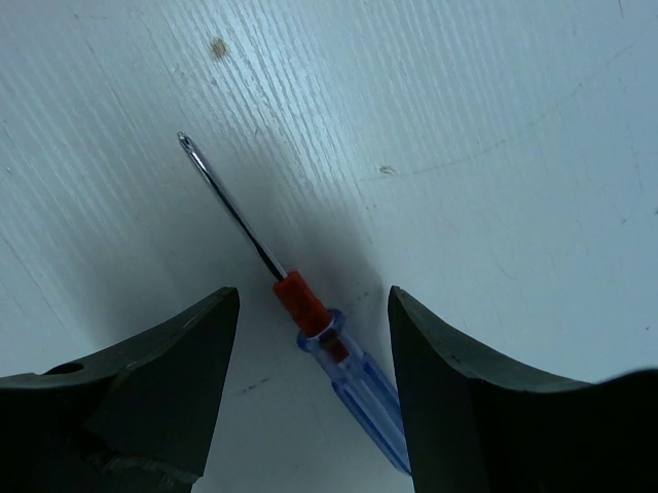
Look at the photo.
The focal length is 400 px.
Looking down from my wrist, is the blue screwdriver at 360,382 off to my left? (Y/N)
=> N
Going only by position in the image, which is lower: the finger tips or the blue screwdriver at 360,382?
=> the blue screwdriver at 360,382
